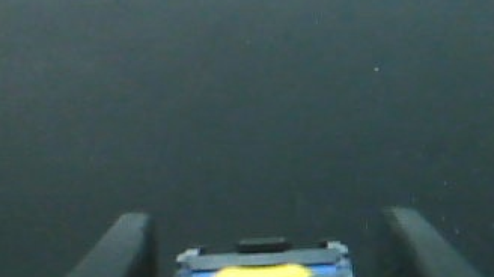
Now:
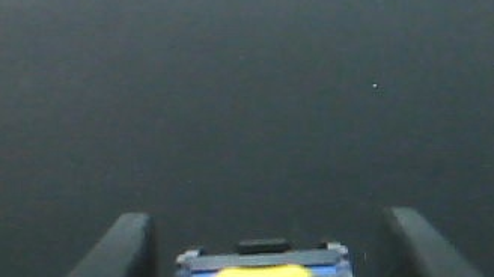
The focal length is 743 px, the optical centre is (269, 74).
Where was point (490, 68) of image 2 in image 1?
[488, 52]
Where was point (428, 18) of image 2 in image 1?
[429, 6]
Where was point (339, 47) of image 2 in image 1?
[342, 33]
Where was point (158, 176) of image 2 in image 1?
[168, 154]
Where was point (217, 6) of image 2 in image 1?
out of view
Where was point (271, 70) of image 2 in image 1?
[277, 54]
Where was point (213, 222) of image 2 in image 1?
[221, 196]
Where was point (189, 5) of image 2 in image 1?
out of view
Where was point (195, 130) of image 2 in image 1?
[203, 111]
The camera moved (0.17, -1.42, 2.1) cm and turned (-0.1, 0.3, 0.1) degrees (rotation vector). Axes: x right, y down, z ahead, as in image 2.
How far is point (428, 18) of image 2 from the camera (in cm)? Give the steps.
Match in image 1: (429, 6)
Lens distortion: small
Without the rotation = (429, 6) rotated by (0.1, -0.3, -0.1) degrees = (425, 4)
Shift in y = 4 − 18 = -14 px
Pixels from centre = 4 − 74 = -70 px
Depth = (focal length × move down − pixels from centre × move ahead) ÷ shift = (743 × (-1.42) − (-70) × 2.1) ÷ (-14) = (-1055.06 − (-147)) ÷ (-14) = -908.06 ÷ (-14) = 64.9 cm
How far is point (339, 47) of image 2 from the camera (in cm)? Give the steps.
Match in image 1: (342, 33)
Lens distortion: small
Without the rotation = (342, 33) rotated by (0.1, -0.3, -0.1) degrees = (338, 32)
Shift in y = 32 − 47 = -15 px
Pixels from centre = 32 − 74 = -42 px
Depth = (focal length × move down − pixels from centre × move ahead) ÷ shift = (743 × (-1.42) − (-42) × 2.1) ÷ (-15) = (-1055.06 − (-88.2)) ÷ (-15) = -966.86 ÷ (-15) = 64.5 cm
